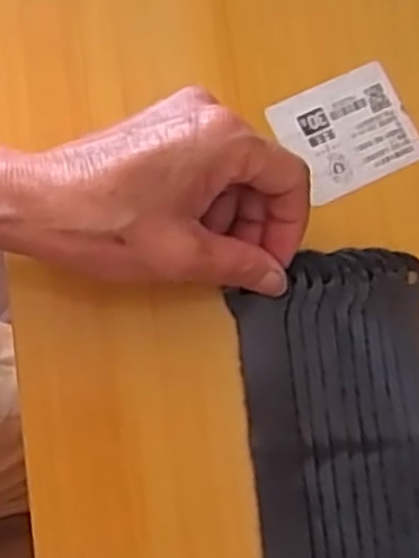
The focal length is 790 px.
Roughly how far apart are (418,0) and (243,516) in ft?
0.805

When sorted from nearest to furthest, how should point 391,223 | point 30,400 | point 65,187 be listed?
1. point 65,187
2. point 30,400
3. point 391,223

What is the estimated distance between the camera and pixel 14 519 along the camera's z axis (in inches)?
21.11

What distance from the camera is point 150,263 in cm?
28.4

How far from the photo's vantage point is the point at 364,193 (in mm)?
350

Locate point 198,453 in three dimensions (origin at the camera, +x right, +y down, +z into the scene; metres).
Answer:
(-0.004, 0.070, 0.318)

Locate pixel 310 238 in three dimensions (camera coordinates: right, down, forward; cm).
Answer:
(4.2, -1.7, 33.9)

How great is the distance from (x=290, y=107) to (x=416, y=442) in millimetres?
152

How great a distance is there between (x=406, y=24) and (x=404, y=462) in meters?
0.198

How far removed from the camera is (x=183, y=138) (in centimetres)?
27.9

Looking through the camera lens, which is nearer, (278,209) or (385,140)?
(278,209)

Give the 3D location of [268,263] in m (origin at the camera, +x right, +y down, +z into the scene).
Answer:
(0.023, -0.006, 0.316)

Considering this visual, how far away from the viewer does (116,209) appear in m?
0.274

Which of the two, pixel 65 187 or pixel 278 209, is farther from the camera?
pixel 278 209

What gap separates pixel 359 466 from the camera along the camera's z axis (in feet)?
1.065

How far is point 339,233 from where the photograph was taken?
0.341 m

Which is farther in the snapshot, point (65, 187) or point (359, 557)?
point (359, 557)

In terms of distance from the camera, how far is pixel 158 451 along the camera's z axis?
31.5cm

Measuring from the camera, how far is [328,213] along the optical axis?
1.130ft

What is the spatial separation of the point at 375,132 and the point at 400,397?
117 millimetres

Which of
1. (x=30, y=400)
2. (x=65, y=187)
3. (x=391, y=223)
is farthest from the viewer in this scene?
(x=391, y=223)

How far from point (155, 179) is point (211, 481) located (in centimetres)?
12.4

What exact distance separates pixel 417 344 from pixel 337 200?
0.070 meters
